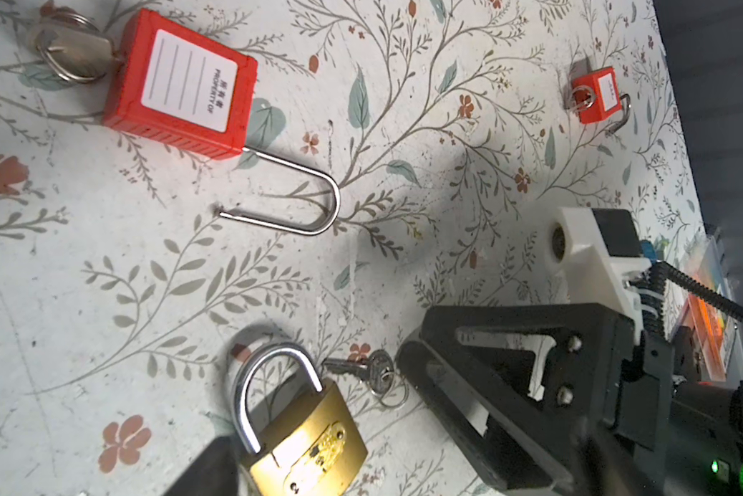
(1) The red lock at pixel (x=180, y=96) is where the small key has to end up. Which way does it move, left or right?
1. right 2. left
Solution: 2
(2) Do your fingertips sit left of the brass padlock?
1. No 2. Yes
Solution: 1
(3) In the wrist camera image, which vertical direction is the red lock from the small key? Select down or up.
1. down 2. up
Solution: 2
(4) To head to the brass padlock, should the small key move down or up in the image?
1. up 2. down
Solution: 2
